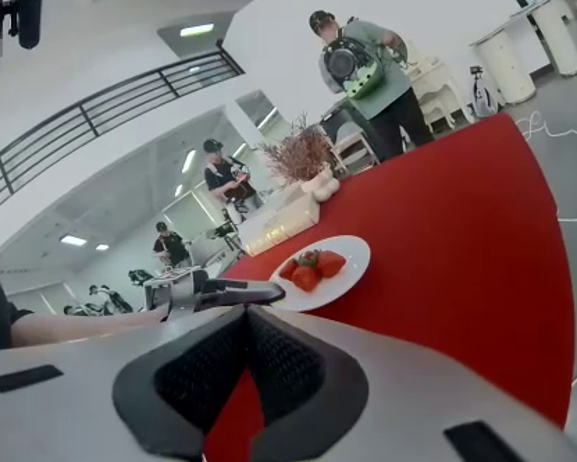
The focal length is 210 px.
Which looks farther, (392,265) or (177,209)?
(177,209)

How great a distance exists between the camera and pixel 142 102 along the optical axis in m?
2.46

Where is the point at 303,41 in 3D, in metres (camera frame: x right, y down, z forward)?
(0.354, -2.811, 2.460)

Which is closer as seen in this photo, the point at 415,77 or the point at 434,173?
the point at 434,173

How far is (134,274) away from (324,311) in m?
5.91

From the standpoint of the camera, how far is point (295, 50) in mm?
2639

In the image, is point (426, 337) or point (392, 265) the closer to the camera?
point (426, 337)

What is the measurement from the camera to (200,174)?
499.0cm

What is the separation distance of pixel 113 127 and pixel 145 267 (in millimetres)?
3788

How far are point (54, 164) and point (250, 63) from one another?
12.176ft

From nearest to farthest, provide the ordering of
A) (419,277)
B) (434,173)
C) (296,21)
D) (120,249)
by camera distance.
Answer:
(419,277) → (434,173) → (296,21) → (120,249)

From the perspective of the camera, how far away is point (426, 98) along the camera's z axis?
2092 mm

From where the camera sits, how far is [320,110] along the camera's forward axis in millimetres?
3135

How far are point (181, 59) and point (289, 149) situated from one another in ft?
14.46

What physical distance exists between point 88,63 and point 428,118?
5.26 m

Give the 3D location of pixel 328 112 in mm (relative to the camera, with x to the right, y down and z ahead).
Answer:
(580, -1547, 2541)

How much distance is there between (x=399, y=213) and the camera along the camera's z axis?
0.34 meters

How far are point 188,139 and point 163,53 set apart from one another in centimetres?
181.1

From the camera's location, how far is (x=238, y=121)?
327.4 cm

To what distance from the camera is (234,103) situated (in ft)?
10.61

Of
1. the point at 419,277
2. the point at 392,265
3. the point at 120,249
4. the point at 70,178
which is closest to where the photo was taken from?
the point at 419,277

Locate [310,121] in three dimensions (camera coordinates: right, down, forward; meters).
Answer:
(0.433, -1.862, 3.366)

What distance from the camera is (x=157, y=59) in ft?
8.55
